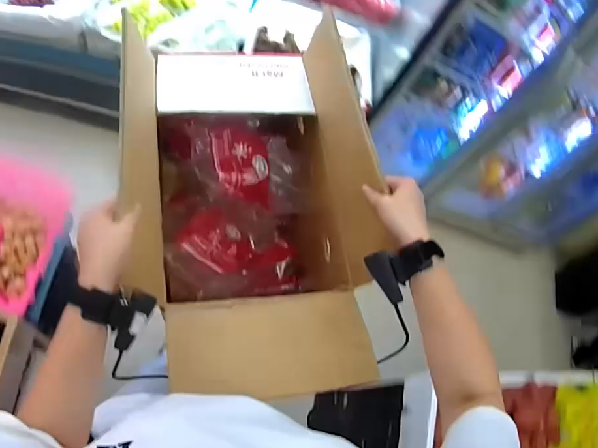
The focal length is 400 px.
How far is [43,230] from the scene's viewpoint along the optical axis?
2.327 feet

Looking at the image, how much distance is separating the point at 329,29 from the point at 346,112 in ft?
0.509

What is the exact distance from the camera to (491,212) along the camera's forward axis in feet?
6.628

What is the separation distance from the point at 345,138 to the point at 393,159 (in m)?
1.263

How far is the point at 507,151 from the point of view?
171.3 centimetres

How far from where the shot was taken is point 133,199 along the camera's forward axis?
1.481 feet

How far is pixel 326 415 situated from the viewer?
1.229m

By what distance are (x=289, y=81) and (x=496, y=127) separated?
125.4 cm

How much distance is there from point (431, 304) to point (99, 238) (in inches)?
14.89

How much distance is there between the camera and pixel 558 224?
6.482ft

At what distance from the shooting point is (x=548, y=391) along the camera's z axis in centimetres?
88.3

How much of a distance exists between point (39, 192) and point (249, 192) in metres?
0.454

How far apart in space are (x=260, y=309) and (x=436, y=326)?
0.254m

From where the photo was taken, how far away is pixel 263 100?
27.18 inches

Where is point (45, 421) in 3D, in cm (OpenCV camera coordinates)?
(-26.7, 22.9, 33.9)

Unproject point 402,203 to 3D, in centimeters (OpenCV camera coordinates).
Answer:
(13.0, -2.4, 49.2)

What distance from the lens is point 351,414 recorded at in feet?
3.771

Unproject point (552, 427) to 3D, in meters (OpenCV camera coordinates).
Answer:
(0.704, 0.542, 0.811)
